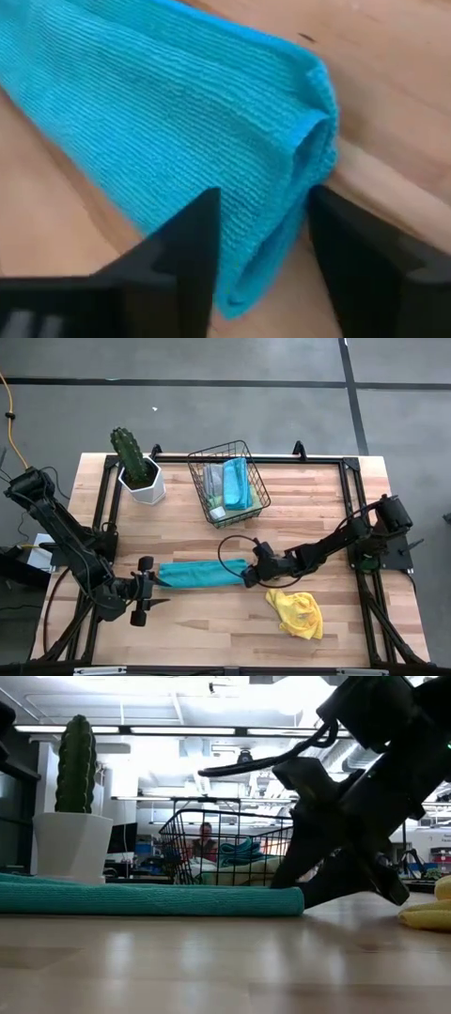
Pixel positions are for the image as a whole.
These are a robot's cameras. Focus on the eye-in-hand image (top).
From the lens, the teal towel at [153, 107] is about 13 cm away.
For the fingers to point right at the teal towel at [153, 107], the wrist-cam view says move up.
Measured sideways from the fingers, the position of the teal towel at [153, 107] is 4 cm to the left.
